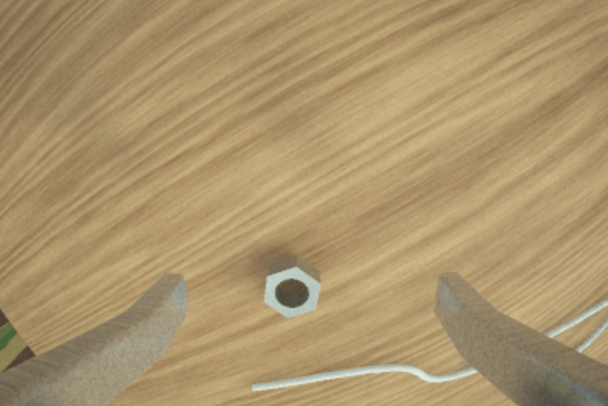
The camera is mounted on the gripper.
The depth of the nut is 7.0 inches.
Aligning the TCP with the nut requires a shift to the left.
